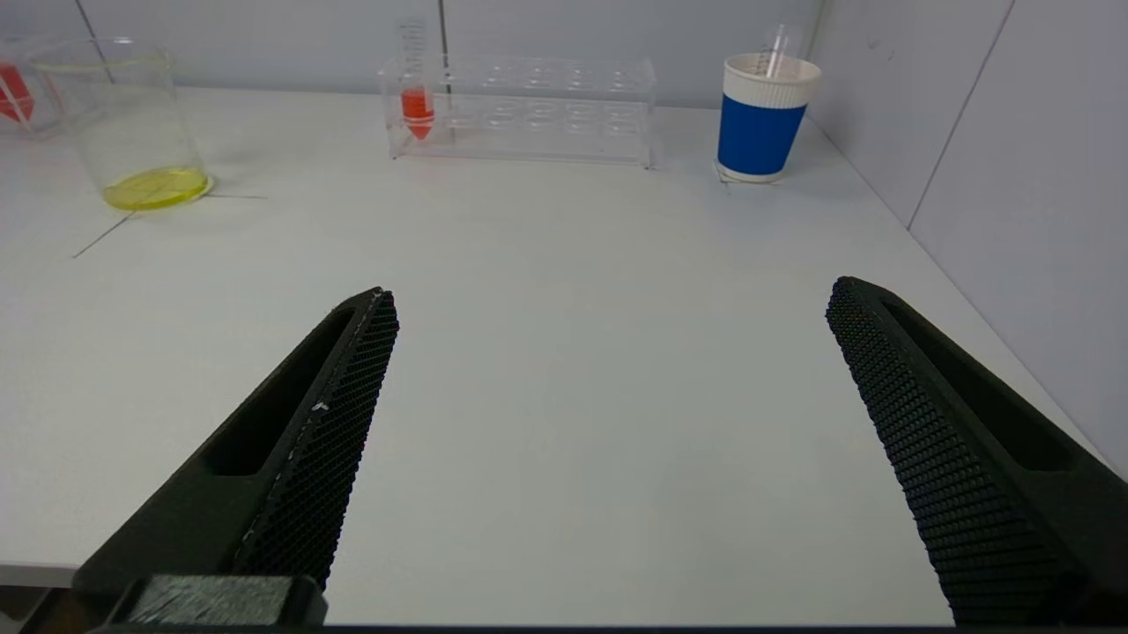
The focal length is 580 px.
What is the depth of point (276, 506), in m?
0.073
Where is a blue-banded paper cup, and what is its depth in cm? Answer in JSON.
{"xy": [765, 102], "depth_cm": 45.3}
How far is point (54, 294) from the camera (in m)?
0.346
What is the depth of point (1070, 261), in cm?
30.1
